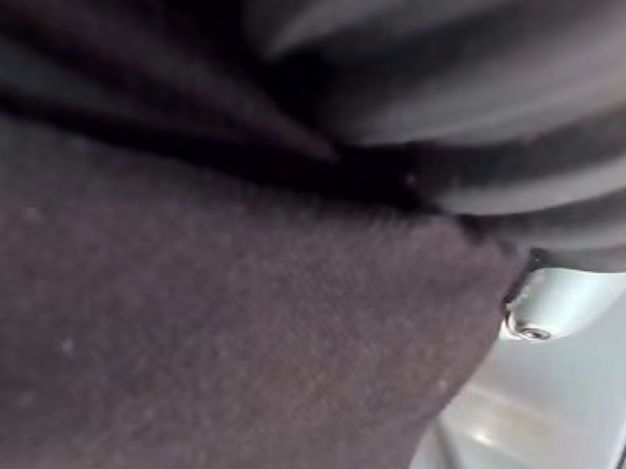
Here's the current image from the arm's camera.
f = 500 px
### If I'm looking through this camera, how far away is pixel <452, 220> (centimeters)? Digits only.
7.3

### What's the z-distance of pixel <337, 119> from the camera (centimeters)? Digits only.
6.6

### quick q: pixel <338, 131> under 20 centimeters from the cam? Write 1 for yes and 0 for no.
1

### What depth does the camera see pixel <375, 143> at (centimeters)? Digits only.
6.7

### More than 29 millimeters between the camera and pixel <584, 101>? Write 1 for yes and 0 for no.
1

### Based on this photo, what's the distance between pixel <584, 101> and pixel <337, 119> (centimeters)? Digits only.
2.9

